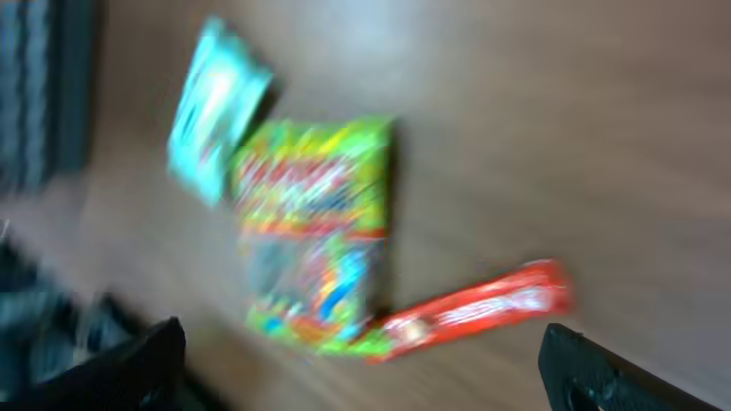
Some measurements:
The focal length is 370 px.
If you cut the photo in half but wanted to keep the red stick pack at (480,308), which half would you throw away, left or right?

Left.

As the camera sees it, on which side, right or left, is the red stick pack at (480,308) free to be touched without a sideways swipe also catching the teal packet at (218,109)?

Right.

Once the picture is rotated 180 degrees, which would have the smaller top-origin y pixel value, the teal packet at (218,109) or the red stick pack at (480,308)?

The red stick pack.

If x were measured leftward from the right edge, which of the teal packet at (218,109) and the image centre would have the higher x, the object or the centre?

The object.

